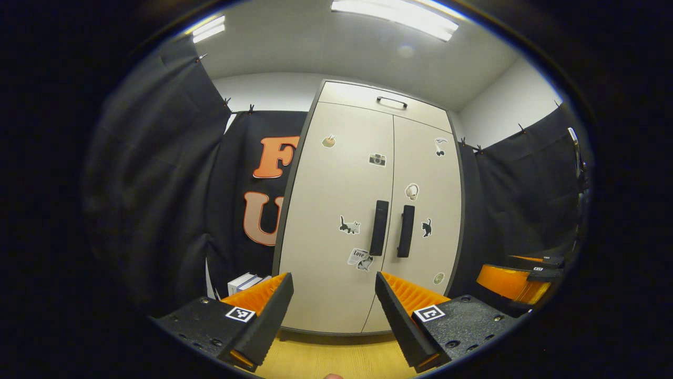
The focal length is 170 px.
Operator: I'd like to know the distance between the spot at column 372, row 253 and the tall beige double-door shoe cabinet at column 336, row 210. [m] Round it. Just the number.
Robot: 0.15
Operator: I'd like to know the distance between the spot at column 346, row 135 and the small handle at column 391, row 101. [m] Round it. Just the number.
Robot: 0.28
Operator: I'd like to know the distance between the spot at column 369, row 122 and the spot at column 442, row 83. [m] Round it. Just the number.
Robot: 1.96
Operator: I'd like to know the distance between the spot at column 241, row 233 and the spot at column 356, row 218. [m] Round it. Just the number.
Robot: 0.82
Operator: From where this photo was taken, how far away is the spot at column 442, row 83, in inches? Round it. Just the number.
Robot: 52
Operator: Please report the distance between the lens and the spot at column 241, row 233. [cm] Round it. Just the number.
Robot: 89
